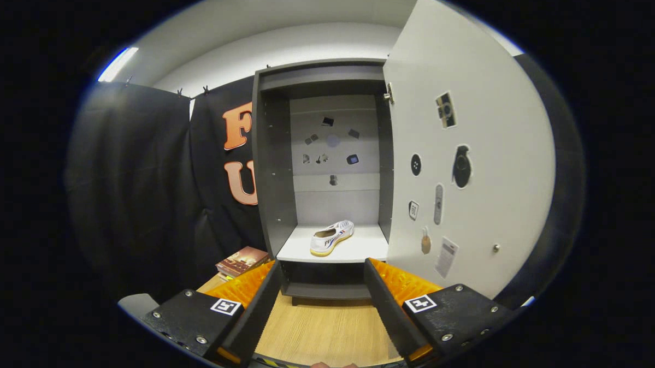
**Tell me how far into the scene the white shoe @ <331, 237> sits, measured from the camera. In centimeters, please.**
51.2 centimeters.

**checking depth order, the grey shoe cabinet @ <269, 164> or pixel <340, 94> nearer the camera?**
The grey shoe cabinet @ <269, 164> is the nearer one.

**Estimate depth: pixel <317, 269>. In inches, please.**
Somewhere near 26.5 inches.

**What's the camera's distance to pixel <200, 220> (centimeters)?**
Roughly 94.1 centimeters from the viewpoint.

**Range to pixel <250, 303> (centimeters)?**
Maybe 7.4 centimeters.

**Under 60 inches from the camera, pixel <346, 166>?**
Yes.

